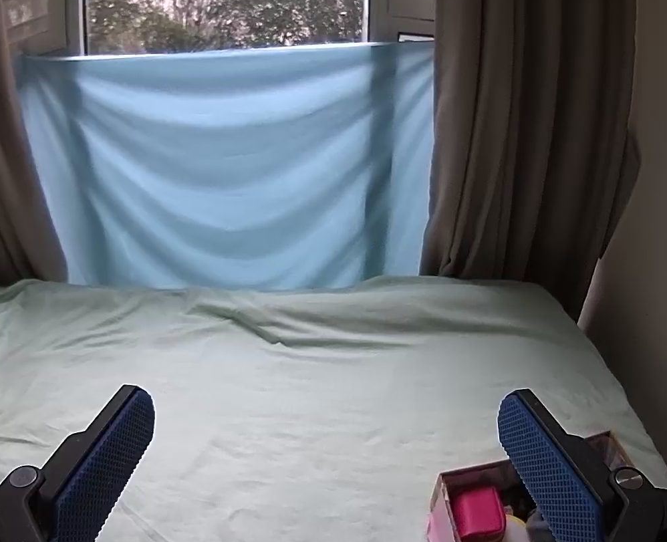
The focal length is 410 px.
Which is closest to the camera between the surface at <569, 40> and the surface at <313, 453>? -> Of the surface at <569, 40> and the surface at <313, 453>, nearest the camera position is the surface at <313, 453>.
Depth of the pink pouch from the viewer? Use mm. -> The pink pouch has a depth from the camera of 458 millimetres.
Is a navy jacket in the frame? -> No.
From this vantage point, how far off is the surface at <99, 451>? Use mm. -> Seen from the camera, the surface at <99, 451> lies at a depth of 79 millimetres.
